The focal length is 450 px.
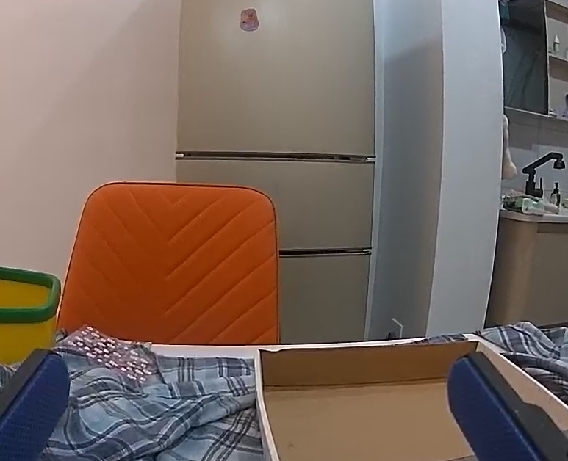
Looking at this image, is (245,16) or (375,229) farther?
(375,229)

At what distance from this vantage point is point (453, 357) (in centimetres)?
43.4

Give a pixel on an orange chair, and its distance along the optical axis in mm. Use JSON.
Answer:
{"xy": [177, 262], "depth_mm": 711}

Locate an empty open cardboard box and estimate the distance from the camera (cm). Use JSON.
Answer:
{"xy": [374, 423], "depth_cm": 35.4}

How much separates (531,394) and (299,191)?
0.86 metres

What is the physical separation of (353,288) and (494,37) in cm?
92.9

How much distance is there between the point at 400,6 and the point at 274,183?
3.010ft

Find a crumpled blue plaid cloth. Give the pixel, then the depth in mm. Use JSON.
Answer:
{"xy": [139, 437], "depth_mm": 274}

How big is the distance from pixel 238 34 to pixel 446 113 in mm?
655

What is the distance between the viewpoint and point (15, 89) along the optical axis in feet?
4.58

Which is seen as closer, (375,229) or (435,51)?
(435,51)

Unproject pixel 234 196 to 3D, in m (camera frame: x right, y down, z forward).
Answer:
(-0.079, -0.055, 0.720)

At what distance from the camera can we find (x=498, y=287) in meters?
1.48

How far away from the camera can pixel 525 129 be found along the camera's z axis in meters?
1.80

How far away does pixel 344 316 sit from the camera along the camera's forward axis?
1.22 m

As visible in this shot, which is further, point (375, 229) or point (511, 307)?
point (375, 229)

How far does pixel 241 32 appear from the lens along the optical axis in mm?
1051

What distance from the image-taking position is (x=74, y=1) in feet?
4.56

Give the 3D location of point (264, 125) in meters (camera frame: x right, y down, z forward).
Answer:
(-0.048, -0.261, 1.097)

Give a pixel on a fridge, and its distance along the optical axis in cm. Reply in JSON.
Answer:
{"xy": [278, 63], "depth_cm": 108.1}

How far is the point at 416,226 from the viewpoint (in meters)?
1.45
